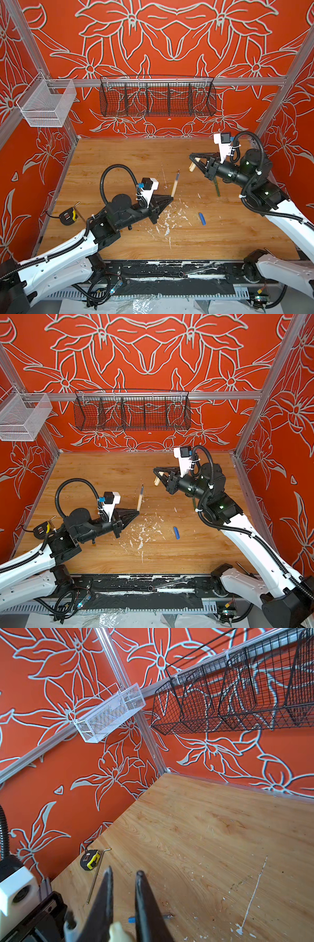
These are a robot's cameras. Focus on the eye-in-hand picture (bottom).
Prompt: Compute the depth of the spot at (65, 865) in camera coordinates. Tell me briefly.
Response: Depth: 28.9 in.

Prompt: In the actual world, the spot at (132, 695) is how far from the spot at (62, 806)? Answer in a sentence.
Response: It comes to 19.8 in.

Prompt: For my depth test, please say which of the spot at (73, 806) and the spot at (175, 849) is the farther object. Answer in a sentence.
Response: The spot at (73, 806) is the farther one.

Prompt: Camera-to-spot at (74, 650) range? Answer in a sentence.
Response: That's 24.4 in.

